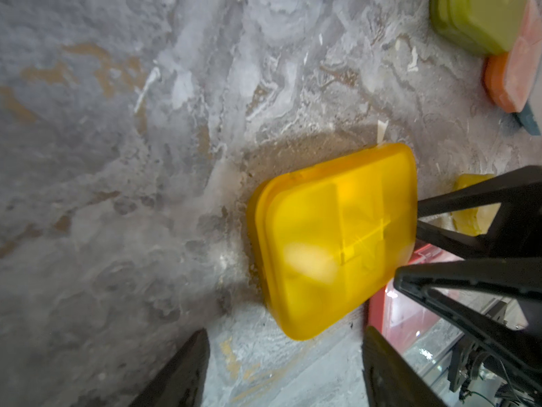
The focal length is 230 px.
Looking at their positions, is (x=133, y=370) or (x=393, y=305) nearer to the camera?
(x=133, y=370)

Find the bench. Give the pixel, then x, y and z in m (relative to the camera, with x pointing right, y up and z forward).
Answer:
(99, 168), at (-0.051, 0.010, 0.071)

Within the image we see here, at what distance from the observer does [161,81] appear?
7.5cm

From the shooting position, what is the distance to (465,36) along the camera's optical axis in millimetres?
142

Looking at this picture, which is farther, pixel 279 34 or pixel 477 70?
pixel 477 70

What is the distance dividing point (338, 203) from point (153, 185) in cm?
7.0

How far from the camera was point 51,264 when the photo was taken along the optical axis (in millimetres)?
69

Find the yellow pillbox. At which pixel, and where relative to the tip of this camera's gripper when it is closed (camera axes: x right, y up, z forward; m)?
[335, 243], offset (0.022, 0.036, 0.002)

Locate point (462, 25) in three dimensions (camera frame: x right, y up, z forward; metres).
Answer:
(0.116, 0.101, 0.133)

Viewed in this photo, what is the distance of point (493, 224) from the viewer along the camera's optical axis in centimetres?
12.6

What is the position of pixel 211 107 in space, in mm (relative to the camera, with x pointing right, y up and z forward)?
(-21, 32, 84)

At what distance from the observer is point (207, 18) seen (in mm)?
79

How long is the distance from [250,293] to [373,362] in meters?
0.055

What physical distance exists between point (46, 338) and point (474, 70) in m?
0.295

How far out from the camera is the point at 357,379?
0.168m

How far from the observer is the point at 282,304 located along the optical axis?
0.295ft

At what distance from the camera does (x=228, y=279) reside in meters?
0.098

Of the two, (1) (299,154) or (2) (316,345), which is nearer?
(1) (299,154)

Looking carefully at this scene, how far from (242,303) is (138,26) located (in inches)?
3.94
